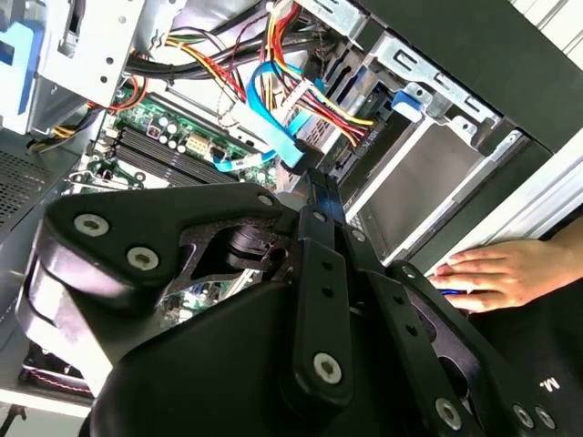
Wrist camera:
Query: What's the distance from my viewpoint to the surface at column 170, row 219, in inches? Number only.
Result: 3.4
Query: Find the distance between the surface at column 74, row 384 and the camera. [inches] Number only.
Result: 12.9
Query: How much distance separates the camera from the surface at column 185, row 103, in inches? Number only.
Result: 13.4
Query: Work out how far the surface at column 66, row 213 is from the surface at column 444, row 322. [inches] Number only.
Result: 4.0
